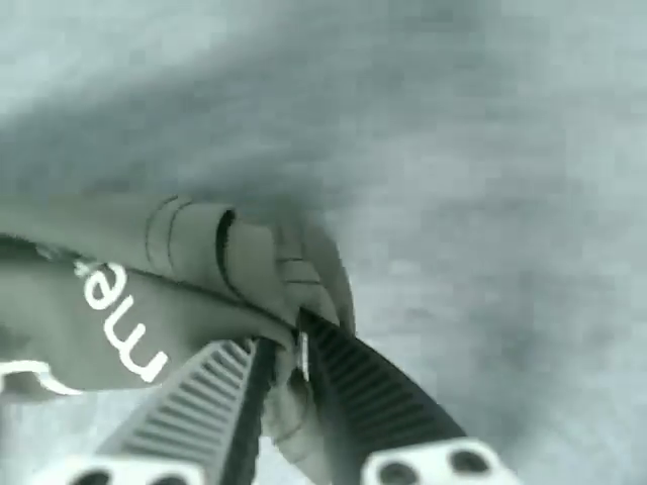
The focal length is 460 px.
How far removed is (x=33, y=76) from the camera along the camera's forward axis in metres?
0.166

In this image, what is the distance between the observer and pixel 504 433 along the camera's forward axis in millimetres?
243

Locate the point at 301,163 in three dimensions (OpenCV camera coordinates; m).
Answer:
(-0.008, -0.032, 0.182)

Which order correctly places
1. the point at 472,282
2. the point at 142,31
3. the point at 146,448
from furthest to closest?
1. the point at 472,282
2. the point at 142,31
3. the point at 146,448

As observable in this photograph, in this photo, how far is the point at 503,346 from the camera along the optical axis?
0.221m

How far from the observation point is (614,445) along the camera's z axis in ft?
0.819

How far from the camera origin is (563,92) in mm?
175

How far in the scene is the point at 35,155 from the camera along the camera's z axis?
0.178 meters

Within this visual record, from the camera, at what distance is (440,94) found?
0.570 feet

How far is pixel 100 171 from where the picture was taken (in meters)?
0.181

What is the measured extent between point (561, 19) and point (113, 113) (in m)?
0.168

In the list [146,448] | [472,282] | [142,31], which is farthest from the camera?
[472,282]

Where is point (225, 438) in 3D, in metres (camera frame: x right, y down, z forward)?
(-0.017, 0.035, 0.082)

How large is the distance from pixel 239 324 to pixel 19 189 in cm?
12.4

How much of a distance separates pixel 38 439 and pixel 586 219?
0.283 metres

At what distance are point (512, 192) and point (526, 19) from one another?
0.212 ft

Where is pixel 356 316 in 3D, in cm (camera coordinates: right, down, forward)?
(1.6, 3.4, 21.1)

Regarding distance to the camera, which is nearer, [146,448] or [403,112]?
[146,448]

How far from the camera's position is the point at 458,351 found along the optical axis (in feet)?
0.724

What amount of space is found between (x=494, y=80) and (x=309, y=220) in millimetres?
89

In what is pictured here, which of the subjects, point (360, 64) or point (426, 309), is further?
point (426, 309)
